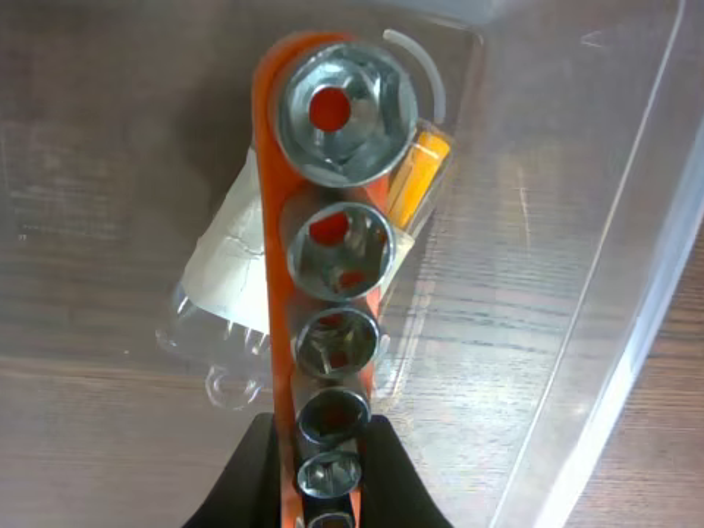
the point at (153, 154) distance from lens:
175 mm.
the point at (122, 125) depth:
170 mm.
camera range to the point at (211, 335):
203 mm.
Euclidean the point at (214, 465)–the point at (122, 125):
161 mm.
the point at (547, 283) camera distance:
216 mm.
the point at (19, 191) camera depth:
172 mm.
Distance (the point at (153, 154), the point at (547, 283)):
174 mm.
